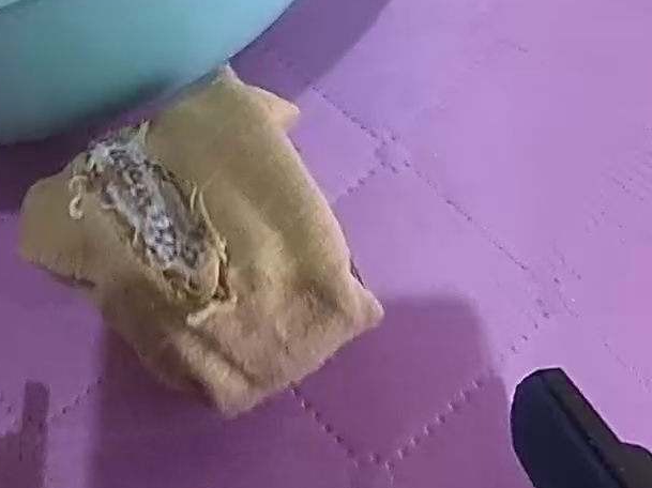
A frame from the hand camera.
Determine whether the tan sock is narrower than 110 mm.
Yes
